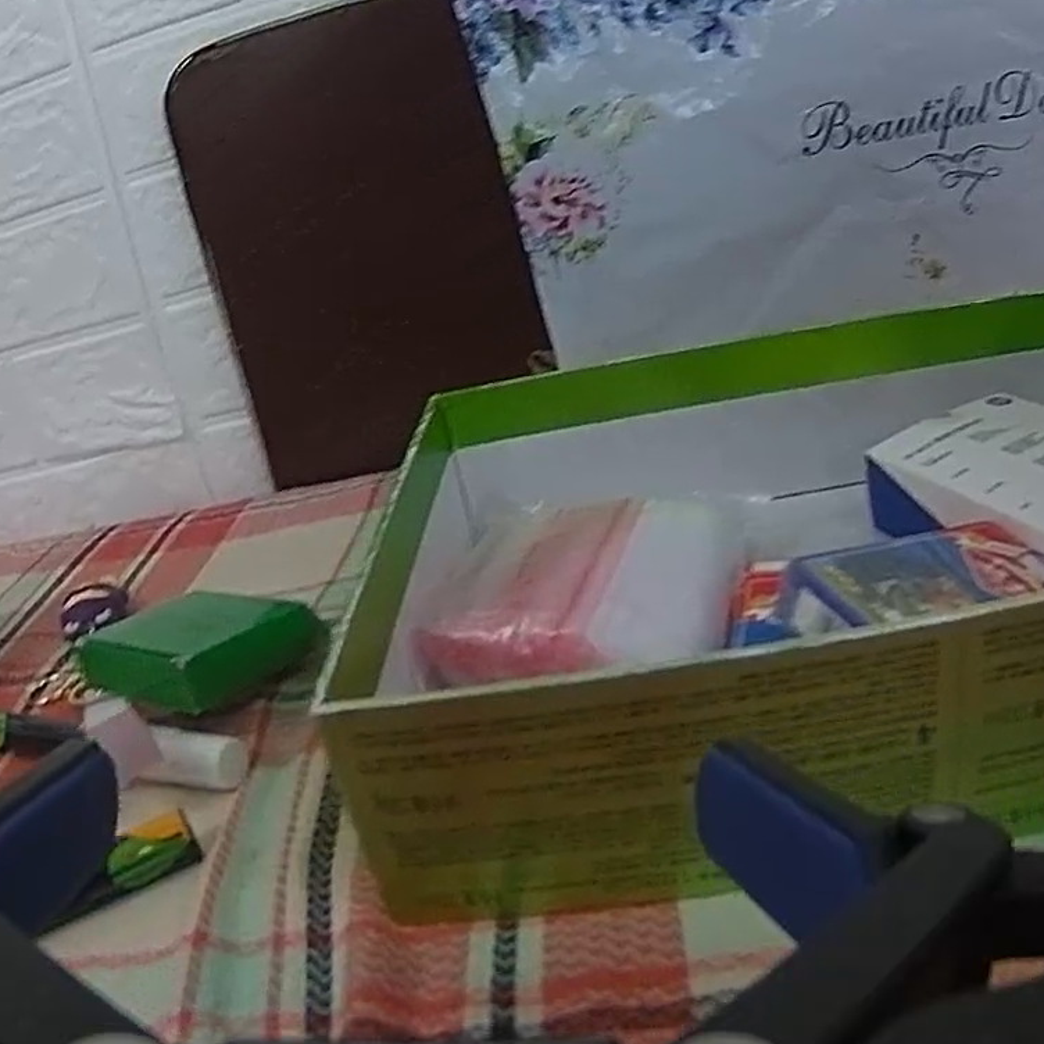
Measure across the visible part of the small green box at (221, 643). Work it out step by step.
Actual span ≈ 7.8 cm
Opposite edges: (101, 689), (310, 611)
Span in pixels = √((310 - 101)² + (689 - 611)²) = 223 px
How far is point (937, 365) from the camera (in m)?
0.360
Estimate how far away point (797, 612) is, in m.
0.251
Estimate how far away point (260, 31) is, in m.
0.496
